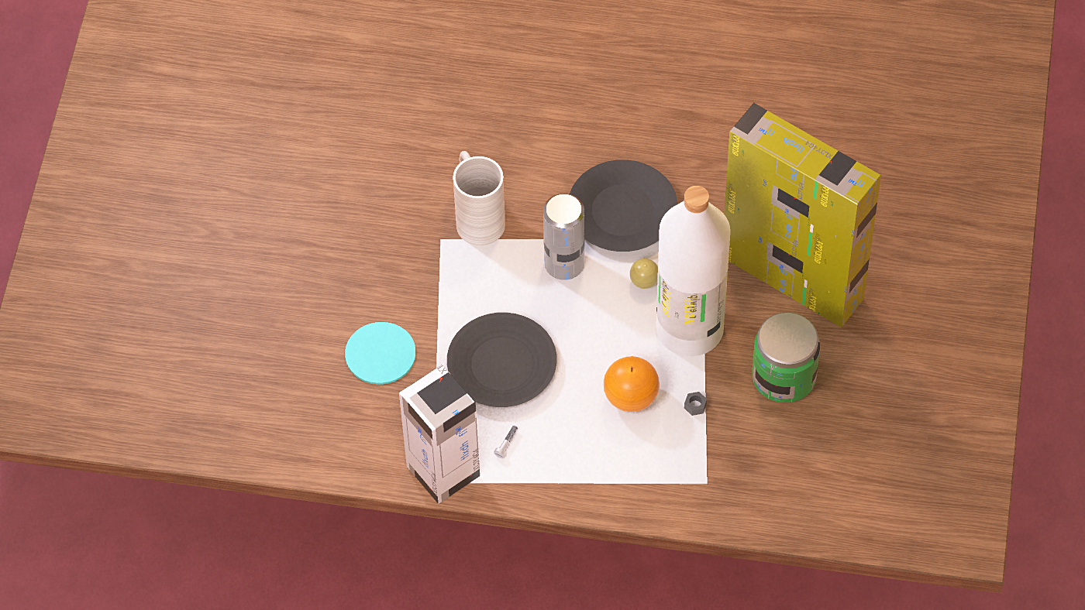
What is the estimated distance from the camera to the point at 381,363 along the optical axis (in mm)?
4102

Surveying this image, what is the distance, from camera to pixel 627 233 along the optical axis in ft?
13.777

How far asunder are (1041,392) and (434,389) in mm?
1292

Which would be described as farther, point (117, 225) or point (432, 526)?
point (432, 526)

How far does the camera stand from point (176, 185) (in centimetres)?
425.5

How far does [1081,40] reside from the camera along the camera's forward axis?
5144 mm

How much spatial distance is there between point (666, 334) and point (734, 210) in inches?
7.10

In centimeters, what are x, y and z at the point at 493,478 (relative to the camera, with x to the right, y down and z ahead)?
(-6.2, 22.0, 401.5)

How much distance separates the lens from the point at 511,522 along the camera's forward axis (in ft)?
13.114

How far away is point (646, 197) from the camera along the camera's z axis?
422.9 cm

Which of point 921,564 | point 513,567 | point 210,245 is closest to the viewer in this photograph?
point 921,564

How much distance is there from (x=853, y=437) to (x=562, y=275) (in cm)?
43.9

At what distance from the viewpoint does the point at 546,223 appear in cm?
406.7

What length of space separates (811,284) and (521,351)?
0.384 meters

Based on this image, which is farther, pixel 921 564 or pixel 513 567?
pixel 513 567

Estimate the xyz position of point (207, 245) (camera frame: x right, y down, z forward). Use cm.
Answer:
(-44.4, -7.9, 420.4)

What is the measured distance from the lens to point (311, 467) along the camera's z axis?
402.8 cm

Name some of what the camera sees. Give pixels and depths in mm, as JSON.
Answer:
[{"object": "box", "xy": [440, 433], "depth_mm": 3855}, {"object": "nut", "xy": [695, 398], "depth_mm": 4064}]
